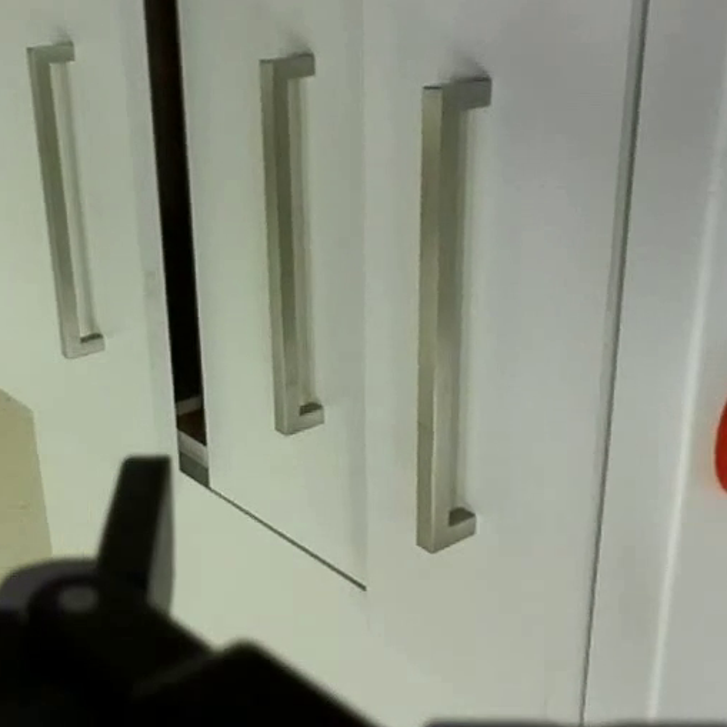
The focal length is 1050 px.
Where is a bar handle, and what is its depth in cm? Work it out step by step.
Location: (440, 317)
Edge pixels: (444, 549), (456, 79)
Size in the image = √((456 − 444)² + (549 − 79)²) = 470 px
Physical size ≈ 23.9 cm
Depth = focal length × physical size ÷ size in the image = 1050 × 23.9 ÷ 470 = 53.4 cm
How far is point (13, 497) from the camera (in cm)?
134.4
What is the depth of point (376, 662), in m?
0.719
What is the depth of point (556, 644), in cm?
53.6
